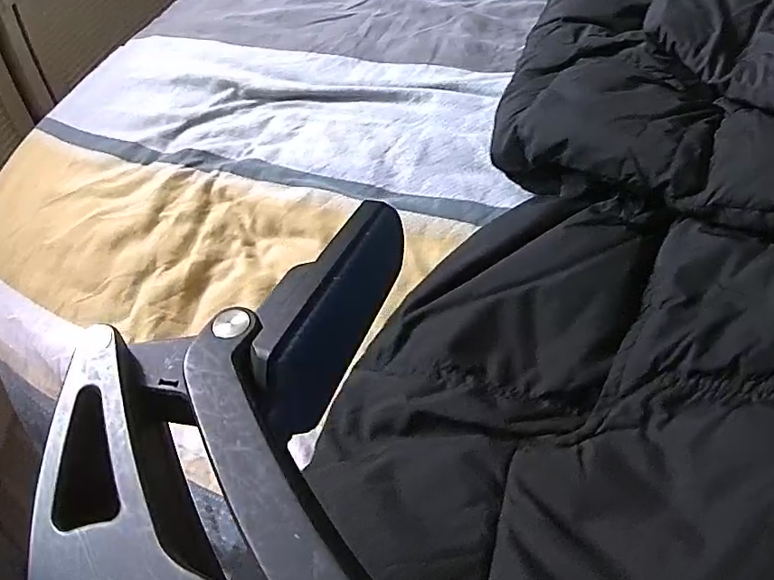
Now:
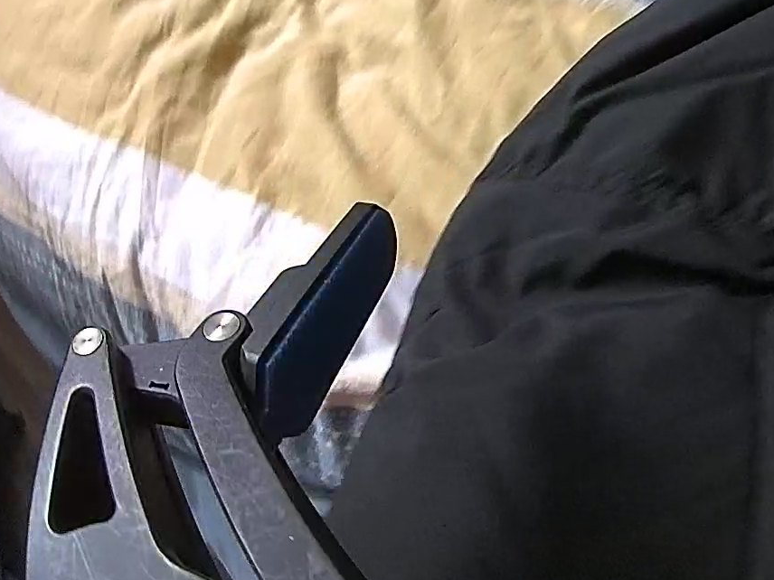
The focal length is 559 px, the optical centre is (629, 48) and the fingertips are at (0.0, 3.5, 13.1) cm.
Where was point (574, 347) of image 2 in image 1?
[383, 467]
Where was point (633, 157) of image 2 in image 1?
[433, 353]
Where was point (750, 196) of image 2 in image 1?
[521, 374]
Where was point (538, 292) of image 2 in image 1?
[379, 438]
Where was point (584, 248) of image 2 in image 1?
[401, 411]
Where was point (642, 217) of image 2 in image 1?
[437, 390]
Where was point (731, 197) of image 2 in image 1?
[507, 376]
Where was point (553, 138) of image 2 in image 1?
[393, 342]
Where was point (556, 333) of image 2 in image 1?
[379, 460]
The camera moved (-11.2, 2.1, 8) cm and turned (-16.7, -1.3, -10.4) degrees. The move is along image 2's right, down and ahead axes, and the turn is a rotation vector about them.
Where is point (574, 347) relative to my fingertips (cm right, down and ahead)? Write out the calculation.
Match in image 1: (383, 467)
Lens distortion: too large to triangulate
Depth by eye ~ 14.3 cm
Right of the camera ~ -1.6 cm
Down from the camera ~ 8.6 cm
Offset = (right, down, depth) - fingertips = (-1.6, 8.6, 14.3) - (0.0, 3.5, 13.1) = (-1.6, 5.1, 1.2) cm
Between the fingers? no
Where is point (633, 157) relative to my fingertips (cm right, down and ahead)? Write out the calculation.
Match in image 1: (433, 353)
Lens distortion: too large to triangulate
Depth by eye ~ 19.3 cm
Right of the camera = (x - centre x) * depth / focal length = (633 - 629) * 19.3 / 559 = 0.1 cm
Down from the camera = (y - centre y) * depth / focal length = (157 - 48) * 19.3 / 559 = 3.8 cm
Offset = (right, down, depth) - fingertips = (0.1, 3.8, 19.3) - (0.0, 3.5, 13.1) = (0.1, 0.3, 6.2) cm
Between the fingers? no
